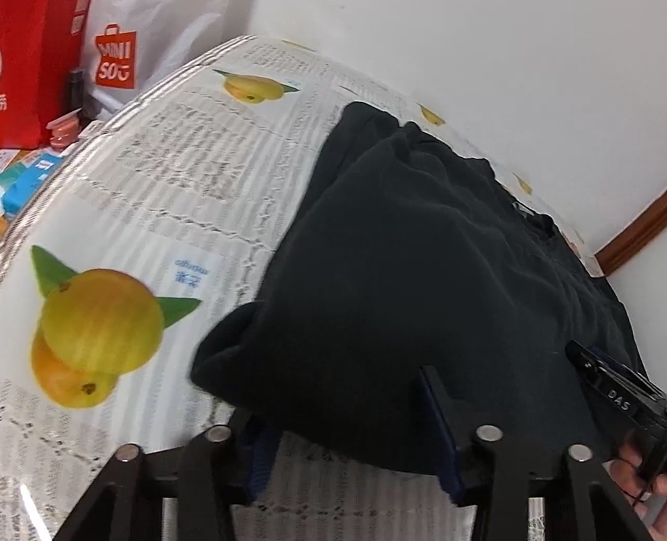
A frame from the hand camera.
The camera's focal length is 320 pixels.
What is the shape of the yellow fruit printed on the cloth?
The printed fruit is rounded.
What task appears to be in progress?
Folding a dark garment.
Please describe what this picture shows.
A dark garment lies partly folded on a cloth printed with text and yellow fruit, with black gripper jaws in the foreground, another black device held by a hand at the right, and shopping bags at the upper left.
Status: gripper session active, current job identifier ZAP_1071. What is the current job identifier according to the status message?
ZAP_1071
Ranking the sweatshirt @ (410, 268) and point (356, 129) by distance from the camera, which comes out farther?
point (356, 129)
Need depth of point (161, 446) from the camera. Measure in inches. No need to be exact.
3 inches
what is distance between point (334, 462) and the sweatshirt @ (410, 268)
Measure in inches. No need to be exact.
4 inches
